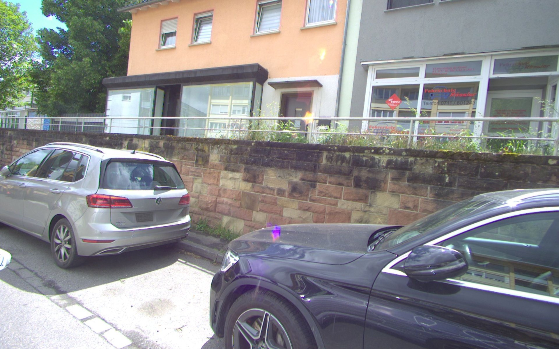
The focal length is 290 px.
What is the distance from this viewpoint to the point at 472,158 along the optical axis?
140 inches

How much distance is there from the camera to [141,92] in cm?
1245

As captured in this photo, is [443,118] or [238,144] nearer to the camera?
[443,118]

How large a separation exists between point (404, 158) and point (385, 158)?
0.25 m

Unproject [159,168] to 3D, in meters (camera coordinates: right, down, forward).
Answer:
(-1.83, -0.20, 4.34)

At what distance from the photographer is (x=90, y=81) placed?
14000 millimetres

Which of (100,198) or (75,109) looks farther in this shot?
(75,109)

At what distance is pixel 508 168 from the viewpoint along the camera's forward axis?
338 centimetres

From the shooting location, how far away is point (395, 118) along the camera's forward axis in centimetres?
418

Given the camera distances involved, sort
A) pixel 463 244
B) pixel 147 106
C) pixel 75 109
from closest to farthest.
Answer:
1. pixel 463 244
2. pixel 147 106
3. pixel 75 109

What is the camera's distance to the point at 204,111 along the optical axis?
417 inches

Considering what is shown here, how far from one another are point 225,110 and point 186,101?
67.8 inches

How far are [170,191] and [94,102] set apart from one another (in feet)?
49.1

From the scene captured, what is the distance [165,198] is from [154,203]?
0.64 feet

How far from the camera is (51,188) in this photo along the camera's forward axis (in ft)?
12.7

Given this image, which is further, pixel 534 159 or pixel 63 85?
pixel 63 85

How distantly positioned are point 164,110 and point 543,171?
1240 cm

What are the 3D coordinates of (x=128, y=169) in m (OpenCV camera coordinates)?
(-2.06, -0.16, 3.89)

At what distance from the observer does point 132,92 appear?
1265 cm

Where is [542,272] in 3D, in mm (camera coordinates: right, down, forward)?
(2211, 737, 2428)

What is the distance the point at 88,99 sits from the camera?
14882mm

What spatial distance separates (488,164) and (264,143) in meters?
3.27

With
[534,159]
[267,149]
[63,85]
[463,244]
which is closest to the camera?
[463,244]
